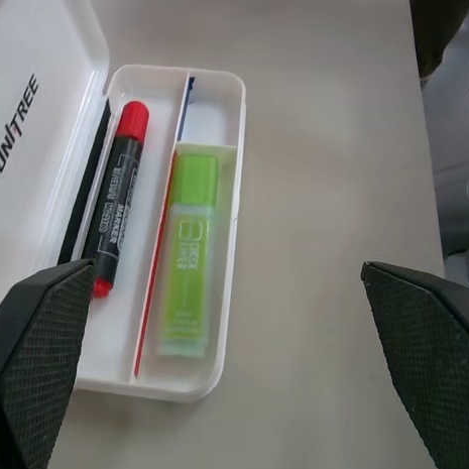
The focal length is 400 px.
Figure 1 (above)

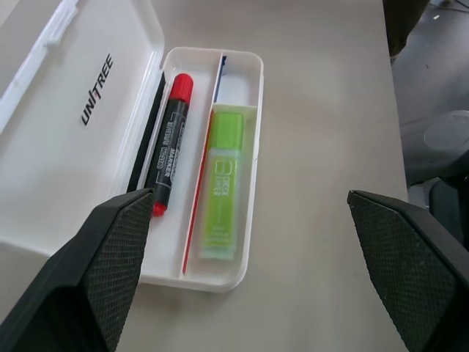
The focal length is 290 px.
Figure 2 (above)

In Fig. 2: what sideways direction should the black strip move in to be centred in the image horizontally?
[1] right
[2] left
[1] right
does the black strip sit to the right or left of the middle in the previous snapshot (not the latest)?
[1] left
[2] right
[1] left
